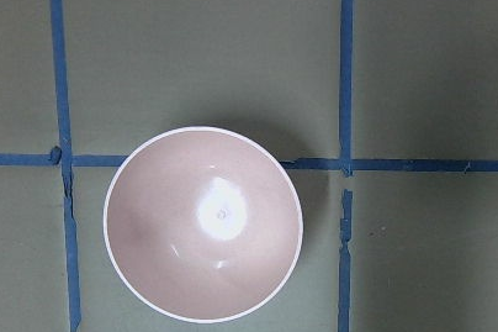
Tell me if the pink bowl would slide into a 30 centimetres opening without touching the sides. True or false?
True
